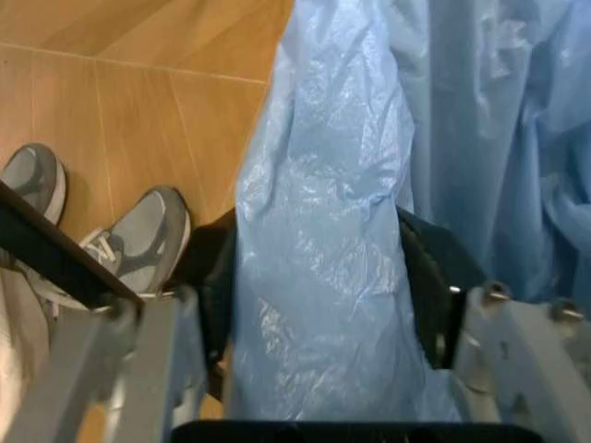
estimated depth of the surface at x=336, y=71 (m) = 0.117
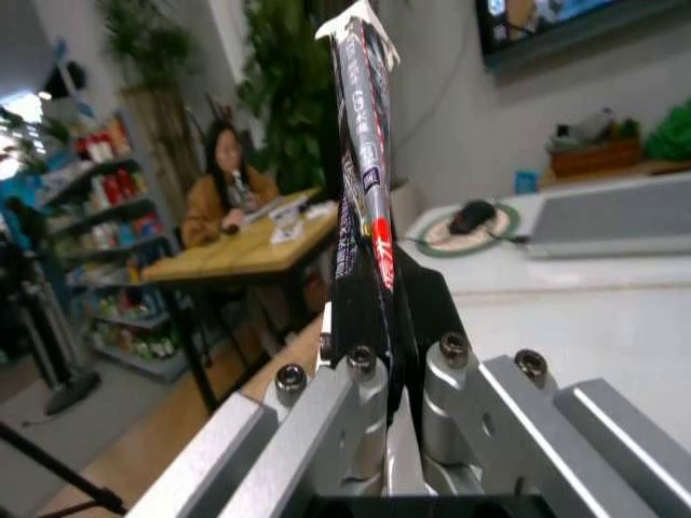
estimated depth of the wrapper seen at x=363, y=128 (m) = 0.140
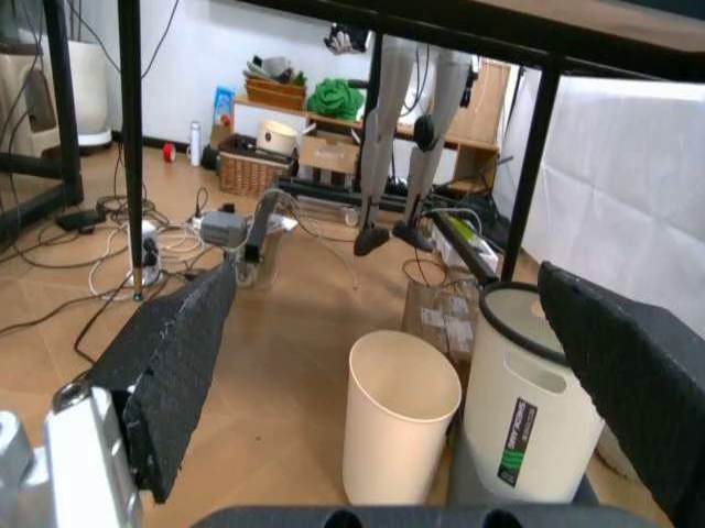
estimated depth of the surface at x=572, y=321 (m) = 0.102
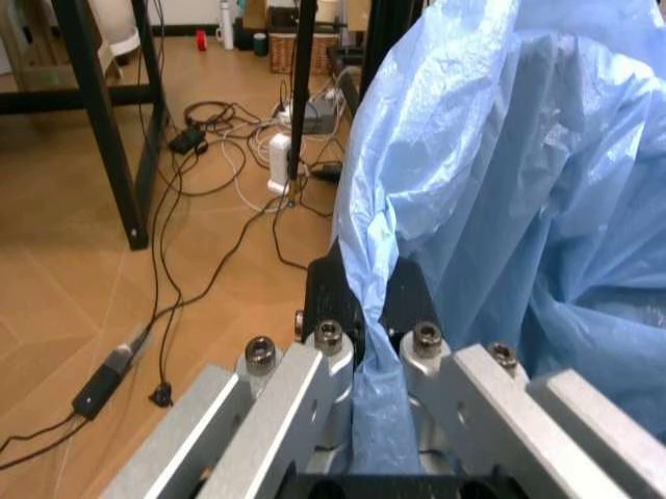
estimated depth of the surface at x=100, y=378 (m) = 0.817
